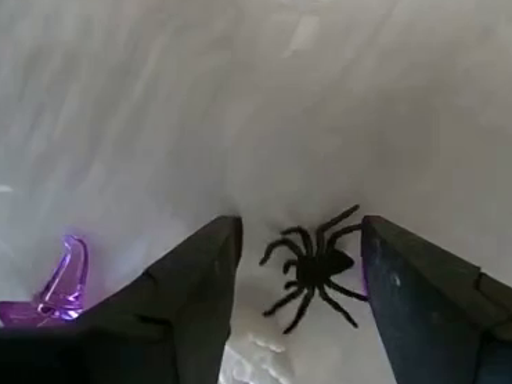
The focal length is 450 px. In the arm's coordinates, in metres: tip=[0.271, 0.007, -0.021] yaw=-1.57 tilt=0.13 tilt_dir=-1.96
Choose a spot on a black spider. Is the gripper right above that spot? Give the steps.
Black spider: pixel (323, 261)
Where the gripper would land: (298, 234)
Gap right in the picture ≈ 0.004 m
Gap up in the picture ≈ 0.000 m
Picture right, in the arm's axes = (cos(yaw), sin(yaw)) = (cos(-1.57), sin(-1.57)) = (0.001, -1.000)
Picture up, in the arm's axes = (-sin(yaw), cos(yaw)) = (1.000, 0.001)
Move = gap right * picture right + gap up * picture up = 0.004 * (0.001, -1.000) + 0.000 * (1.000, 0.001) = (0.000, -0.004) m
Goal = tip + move = (0.271, 0.007) + (0.000, -0.004) = (0.271, 0.003) m
Length of the move = sqrt(0.000^2 + (-0.004)^2) = 0.004 m
Lined up (within 0.02 m)? 0.004 < 0.02, so yes
